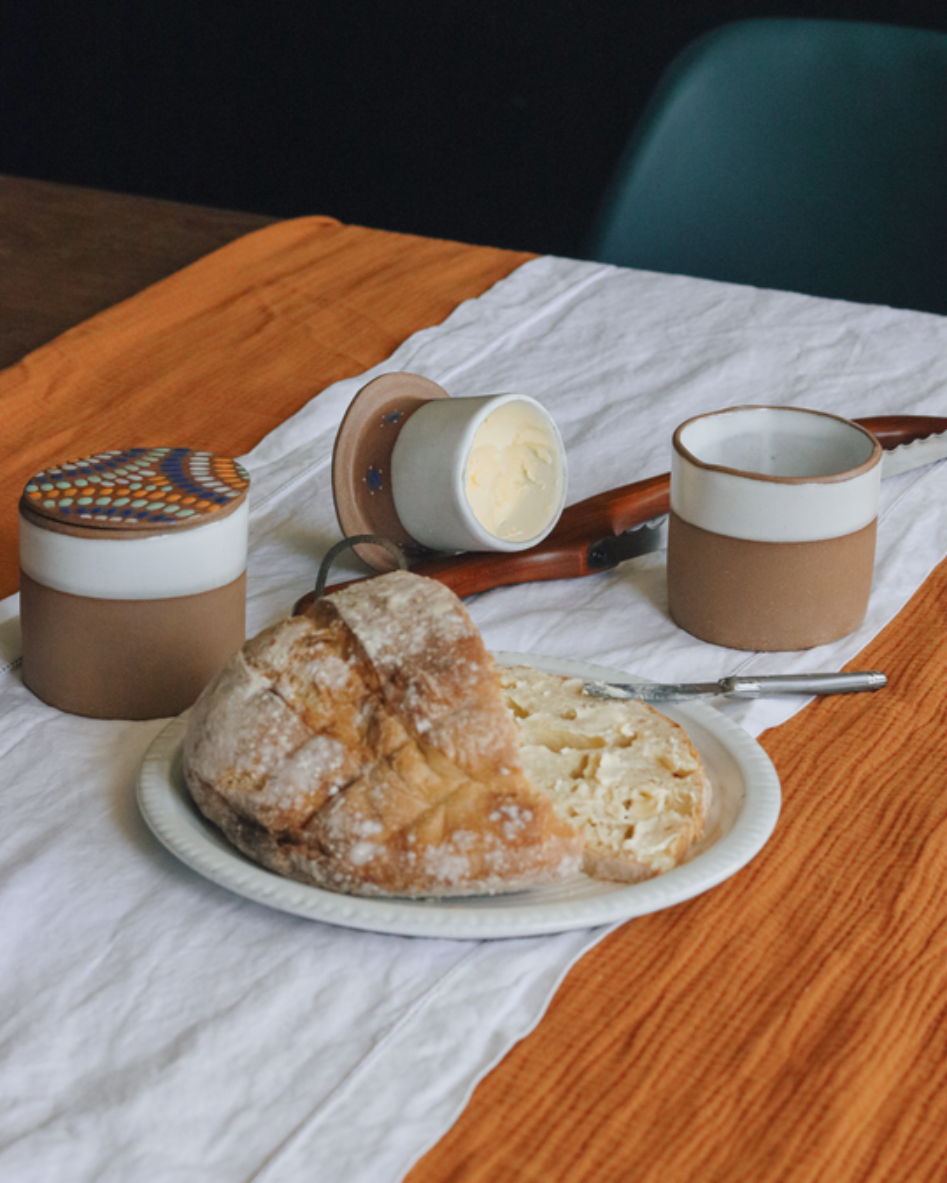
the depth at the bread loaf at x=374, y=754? 807 millimetres
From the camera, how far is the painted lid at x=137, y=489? 921 millimetres
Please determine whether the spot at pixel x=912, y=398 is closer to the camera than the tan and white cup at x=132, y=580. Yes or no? no
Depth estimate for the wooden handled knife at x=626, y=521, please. 1120 millimetres
